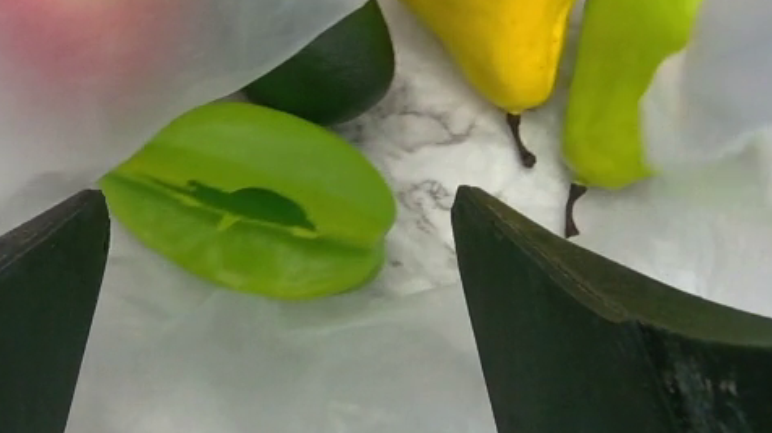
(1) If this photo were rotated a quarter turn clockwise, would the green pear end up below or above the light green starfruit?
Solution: Below.
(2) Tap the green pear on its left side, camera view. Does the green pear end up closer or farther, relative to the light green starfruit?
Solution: Farther.
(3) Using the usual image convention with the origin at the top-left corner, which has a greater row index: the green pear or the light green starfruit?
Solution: The light green starfruit.
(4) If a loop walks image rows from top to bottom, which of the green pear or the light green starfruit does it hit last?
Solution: The light green starfruit.
